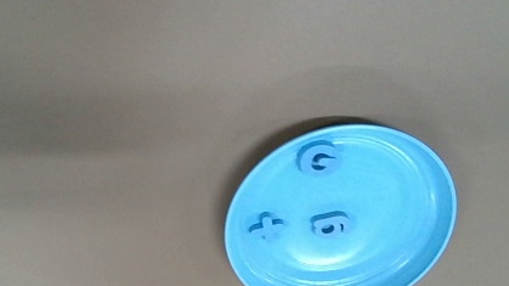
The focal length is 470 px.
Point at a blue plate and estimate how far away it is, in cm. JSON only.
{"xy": [409, 205], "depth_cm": 41.5}
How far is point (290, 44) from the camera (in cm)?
34.8
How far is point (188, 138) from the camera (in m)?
0.382
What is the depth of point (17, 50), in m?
0.344
